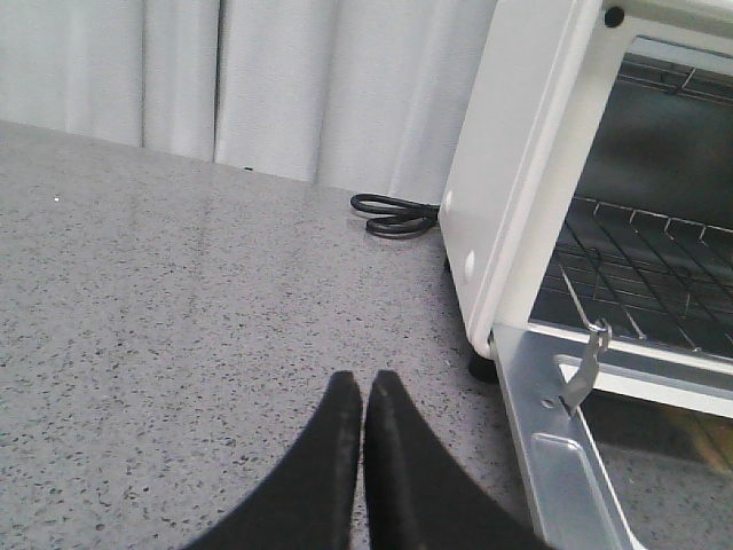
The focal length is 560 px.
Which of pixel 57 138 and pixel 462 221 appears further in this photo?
pixel 57 138

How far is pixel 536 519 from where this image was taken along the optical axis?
0.595 ft

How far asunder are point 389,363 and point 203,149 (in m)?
0.369

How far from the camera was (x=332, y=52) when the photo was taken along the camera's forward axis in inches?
21.91

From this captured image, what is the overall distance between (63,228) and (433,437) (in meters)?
0.375

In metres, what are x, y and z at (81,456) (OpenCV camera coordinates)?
(-0.108, 0.078, 0.217)

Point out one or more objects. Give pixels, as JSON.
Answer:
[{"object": "black cord", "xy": [395, 217]}]

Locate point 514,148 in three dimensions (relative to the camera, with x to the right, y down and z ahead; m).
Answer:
(0.071, -0.050, 0.274)

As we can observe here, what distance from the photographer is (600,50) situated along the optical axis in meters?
0.230

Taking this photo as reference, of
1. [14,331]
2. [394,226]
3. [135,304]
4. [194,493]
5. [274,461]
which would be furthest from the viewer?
[394,226]

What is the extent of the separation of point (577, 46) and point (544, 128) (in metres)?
0.034

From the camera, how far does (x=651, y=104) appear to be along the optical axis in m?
0.491

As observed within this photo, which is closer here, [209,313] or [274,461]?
[274,461]

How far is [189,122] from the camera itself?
1.880 feet

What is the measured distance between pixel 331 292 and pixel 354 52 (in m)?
0.288

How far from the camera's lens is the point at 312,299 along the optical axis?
36.3 cm

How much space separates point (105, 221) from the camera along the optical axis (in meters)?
0.410

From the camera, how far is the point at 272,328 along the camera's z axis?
32.2 cm
